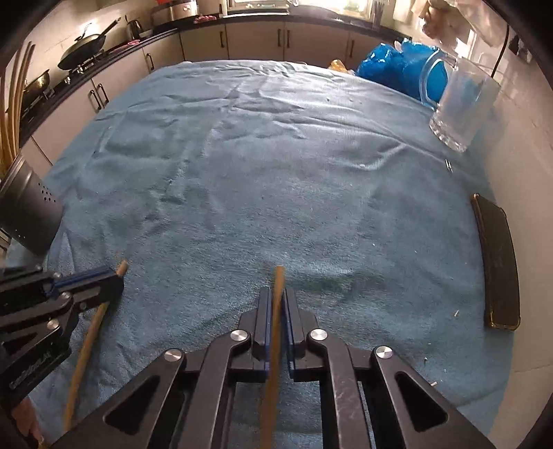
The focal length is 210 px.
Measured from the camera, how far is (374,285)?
13.1 centimetres

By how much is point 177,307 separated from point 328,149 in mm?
186

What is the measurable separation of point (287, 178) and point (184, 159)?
0.330 ft

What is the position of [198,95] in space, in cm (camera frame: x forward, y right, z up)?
(24.3, -10.7, 20.7)

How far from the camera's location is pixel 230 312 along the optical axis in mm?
123

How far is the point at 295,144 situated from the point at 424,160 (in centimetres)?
15.8

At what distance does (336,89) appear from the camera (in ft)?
0.84

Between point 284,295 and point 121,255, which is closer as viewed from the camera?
point 284,295

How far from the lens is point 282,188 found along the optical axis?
0.17 meters

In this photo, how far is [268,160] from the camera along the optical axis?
17.9cm

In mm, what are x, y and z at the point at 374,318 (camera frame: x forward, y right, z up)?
(121, 66, -52)

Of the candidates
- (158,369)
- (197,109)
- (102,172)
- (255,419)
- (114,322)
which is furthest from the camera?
(197,109)

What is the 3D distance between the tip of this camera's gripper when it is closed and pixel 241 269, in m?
0.03

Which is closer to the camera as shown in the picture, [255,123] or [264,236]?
[264,236]

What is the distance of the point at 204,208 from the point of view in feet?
0.51

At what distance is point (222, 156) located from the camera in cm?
18.1

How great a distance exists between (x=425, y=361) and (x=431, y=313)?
0.123 ft

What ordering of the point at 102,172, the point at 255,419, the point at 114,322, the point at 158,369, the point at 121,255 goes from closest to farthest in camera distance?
the point at 158,369, the point at 255,419, the point at 114,322, the point at 121,255, the point at 102,172

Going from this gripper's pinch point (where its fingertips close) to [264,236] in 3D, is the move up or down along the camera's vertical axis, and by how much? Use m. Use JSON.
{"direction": "up", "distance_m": 0.038}

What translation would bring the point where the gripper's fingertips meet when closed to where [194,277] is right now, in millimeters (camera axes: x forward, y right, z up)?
(3, -53, 11)

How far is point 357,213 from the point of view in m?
0.16

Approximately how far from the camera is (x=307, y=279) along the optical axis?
0.13 meters

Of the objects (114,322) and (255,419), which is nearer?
(255,419)

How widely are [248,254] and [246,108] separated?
0.18 metres

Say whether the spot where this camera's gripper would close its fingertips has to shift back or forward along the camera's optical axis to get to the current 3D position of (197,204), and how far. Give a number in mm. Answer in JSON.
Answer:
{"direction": "forward", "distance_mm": 28}

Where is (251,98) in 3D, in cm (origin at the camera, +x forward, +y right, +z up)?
(23.3, -2.7, 18.4)

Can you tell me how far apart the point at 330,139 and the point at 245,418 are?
0.801 feet
